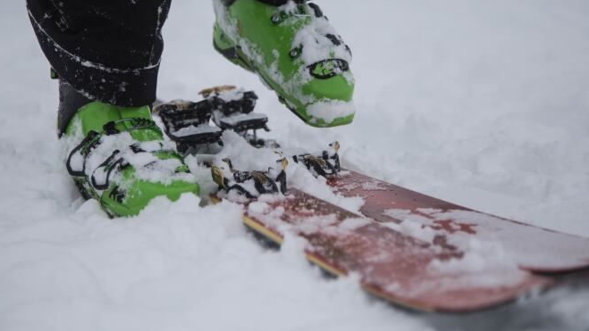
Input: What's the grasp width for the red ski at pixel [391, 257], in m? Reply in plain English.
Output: Around 0.12 metres across.
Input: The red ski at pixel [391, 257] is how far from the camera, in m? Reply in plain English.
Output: About 1.26 metres.
